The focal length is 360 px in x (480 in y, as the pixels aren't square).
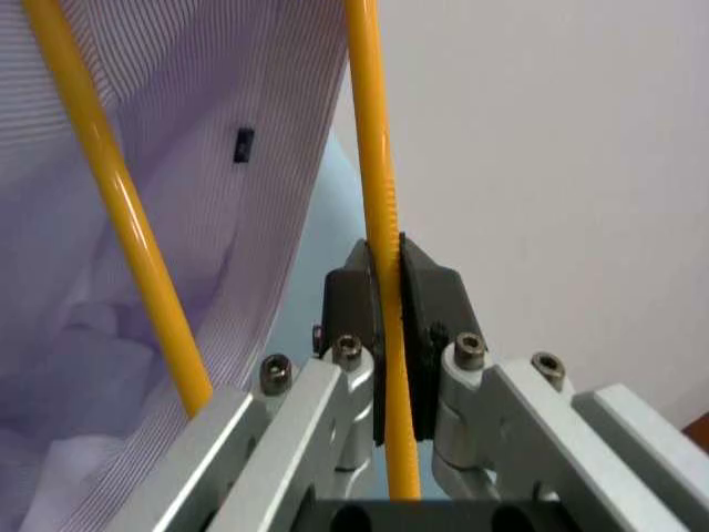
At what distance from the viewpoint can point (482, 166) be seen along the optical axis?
0.534m

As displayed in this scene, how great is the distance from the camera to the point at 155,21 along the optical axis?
0.138 meters

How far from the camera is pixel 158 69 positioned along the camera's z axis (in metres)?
0.148

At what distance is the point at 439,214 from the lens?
0.556 metres

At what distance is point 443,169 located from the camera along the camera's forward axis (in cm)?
54.6

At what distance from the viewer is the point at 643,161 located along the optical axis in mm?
490

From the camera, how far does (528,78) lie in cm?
50.7

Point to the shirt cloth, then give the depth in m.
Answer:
(199, 166), 0.166 m

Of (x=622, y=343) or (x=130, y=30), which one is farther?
(x=622, y=343)

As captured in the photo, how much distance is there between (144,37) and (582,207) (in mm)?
556

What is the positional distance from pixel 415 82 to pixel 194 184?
445 mm

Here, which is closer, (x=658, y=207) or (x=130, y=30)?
(x=130, y=30)

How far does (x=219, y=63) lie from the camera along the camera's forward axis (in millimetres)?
151

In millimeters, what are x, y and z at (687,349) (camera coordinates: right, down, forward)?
(498, 90, 528)

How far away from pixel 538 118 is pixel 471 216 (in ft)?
0.452

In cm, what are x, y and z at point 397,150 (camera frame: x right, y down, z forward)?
(7.1, -13.7, 55.7)

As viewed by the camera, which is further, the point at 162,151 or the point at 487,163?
the point at 487,163

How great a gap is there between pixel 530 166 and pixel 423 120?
6.40 inches
